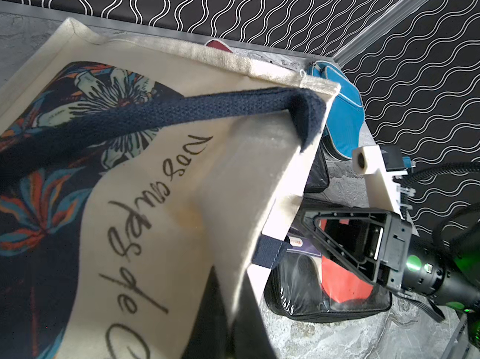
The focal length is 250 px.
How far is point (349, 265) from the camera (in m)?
0.256
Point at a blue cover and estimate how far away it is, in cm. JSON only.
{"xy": [345, 120], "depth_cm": 63.0}
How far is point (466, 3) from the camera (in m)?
0.594
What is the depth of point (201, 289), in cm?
10.7
